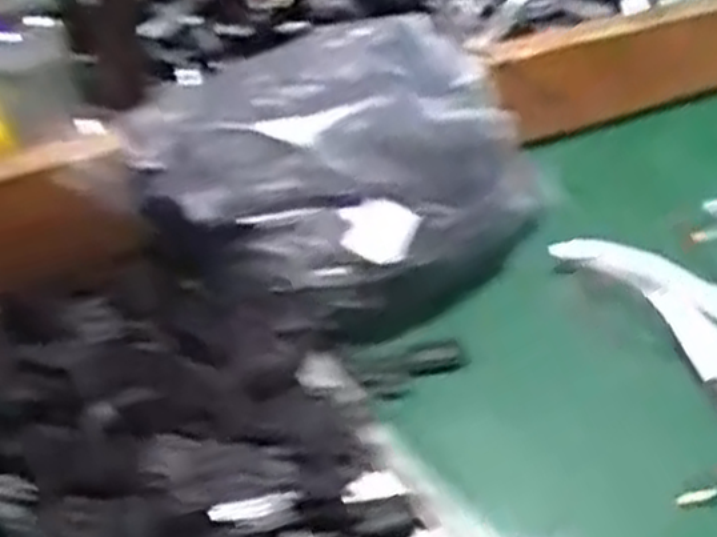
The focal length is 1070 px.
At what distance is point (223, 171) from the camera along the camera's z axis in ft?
2.248

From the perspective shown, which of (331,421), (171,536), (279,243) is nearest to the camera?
(171,536)

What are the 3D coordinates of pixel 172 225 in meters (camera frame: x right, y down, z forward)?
(-0.119, -0.027, 0.695)

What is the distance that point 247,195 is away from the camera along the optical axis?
0.684 meters

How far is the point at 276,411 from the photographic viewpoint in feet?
2.039

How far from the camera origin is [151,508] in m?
0.563

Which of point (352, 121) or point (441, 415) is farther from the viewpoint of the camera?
point (352, 121)

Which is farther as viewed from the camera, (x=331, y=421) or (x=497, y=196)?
(x=497, y=196)

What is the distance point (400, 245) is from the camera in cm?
69.7

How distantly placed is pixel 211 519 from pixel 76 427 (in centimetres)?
10.0

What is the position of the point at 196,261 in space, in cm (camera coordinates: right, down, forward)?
(-10.2, -0.4, 68.0)

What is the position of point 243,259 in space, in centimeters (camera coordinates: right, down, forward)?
(-7.2, -0.6, 67.4)

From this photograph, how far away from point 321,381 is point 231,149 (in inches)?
6.31

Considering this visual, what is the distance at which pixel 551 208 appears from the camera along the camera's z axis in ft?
2.643

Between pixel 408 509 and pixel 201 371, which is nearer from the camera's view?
pixel 408 509

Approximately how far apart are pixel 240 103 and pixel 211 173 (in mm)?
54

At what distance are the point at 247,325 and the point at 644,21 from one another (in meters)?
0.498

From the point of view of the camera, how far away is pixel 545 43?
905 millimetres

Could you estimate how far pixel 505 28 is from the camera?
37.45 inches

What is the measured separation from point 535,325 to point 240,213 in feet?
0.675

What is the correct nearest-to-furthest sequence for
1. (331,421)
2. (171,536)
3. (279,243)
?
(171,536)
(331,421)
(279,243)

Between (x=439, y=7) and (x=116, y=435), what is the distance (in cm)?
62.3

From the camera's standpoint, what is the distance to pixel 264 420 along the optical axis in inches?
24.19
